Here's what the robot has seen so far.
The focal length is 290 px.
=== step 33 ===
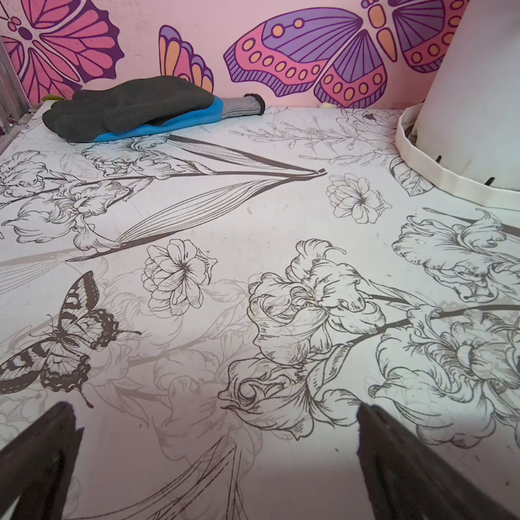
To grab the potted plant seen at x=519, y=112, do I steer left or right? Right.
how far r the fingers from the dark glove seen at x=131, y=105 32.0 centimeters.
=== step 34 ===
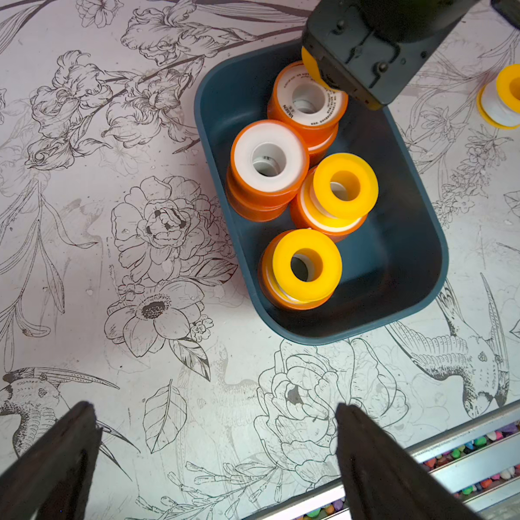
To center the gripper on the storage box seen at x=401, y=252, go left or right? Right.
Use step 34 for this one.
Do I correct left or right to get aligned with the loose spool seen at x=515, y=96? Right.
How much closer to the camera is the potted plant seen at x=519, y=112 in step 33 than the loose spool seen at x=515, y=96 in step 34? 9.1 centimeters.
